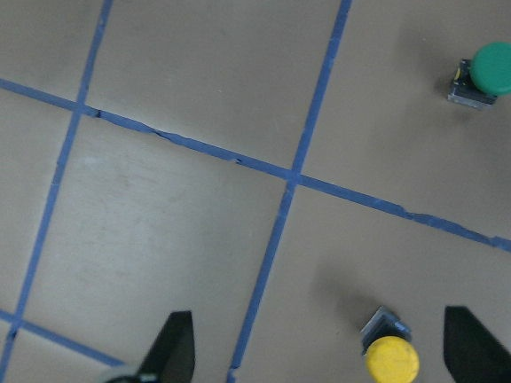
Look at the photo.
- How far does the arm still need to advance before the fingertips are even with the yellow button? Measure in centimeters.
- Close to 13.7 centimeters.
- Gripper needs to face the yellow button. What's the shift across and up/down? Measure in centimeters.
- 6.6 centimeters to the right and 9.5 centimeters down, then it's aligned.
